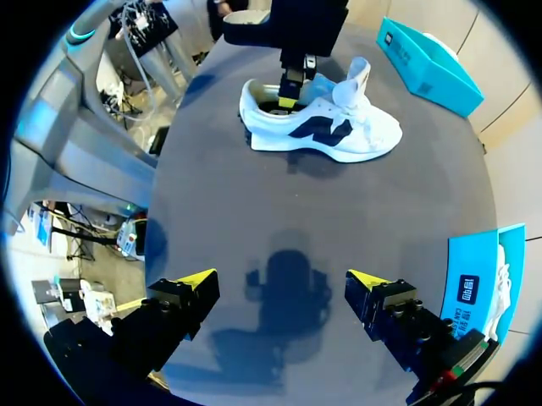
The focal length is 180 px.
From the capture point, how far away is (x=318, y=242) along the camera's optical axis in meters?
0.274

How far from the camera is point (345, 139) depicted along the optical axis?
0.257 metres

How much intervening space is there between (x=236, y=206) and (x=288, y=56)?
0.237 metres

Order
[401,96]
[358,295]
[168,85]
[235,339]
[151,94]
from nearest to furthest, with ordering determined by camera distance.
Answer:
[358,295] < [235,339] < [401,96] < [168,85] < [151,94]

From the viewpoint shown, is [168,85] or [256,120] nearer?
[256,120]

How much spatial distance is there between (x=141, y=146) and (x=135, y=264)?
3.667 feet

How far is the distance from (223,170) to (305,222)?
0.172m

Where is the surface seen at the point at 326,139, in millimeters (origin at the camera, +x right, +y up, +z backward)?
(70, 109, -263)

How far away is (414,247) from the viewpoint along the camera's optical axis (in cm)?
25.9

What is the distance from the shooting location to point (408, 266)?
0.253m

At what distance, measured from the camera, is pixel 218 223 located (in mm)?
290

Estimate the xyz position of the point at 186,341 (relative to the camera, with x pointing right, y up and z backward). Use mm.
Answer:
(-194, -270, -245)

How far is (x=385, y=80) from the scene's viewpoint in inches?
13.56

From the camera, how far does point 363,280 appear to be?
96 millimetres

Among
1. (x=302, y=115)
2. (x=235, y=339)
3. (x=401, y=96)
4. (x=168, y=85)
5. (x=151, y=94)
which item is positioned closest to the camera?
(x=302, y=115)

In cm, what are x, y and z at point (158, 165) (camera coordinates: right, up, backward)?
(-28.1, 9.7, -32.5)

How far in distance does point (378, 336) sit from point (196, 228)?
307mm

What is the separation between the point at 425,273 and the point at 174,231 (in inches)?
19.40

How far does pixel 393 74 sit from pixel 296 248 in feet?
1.892

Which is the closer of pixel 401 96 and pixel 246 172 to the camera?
pixel 246 172

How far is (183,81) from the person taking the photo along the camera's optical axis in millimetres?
1348

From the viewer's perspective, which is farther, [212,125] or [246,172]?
[212,125]

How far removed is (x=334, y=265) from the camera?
265mm
